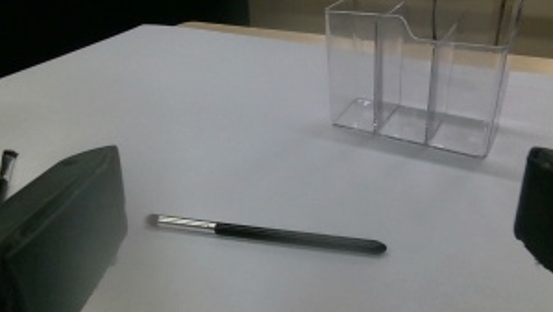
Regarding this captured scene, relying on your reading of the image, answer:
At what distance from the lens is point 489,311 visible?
0.192 m

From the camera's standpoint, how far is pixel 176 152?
1.117 feet

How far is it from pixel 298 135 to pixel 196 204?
0.108m

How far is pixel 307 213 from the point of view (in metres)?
0.261

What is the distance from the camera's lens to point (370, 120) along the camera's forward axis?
0.323 meters

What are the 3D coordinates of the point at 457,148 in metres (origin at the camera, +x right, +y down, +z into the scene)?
(0.133, -0.006, 0.292)

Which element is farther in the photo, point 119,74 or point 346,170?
point 119,74

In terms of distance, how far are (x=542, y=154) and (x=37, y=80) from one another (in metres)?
0.585

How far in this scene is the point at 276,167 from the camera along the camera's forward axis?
12.07 inches

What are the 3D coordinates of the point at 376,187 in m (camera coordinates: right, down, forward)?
(0.068, 0.021, 0.275)

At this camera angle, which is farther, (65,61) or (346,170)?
(65,61)

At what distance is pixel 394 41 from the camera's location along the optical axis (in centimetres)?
27.4

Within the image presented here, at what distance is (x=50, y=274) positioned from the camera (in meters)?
0.066

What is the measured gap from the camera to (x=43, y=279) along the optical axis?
6.3 centimetres

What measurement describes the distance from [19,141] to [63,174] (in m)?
0.375

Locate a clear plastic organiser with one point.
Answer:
[422, 72]

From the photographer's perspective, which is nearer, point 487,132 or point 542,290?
point 542,290

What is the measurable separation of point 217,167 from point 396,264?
6.10 inches
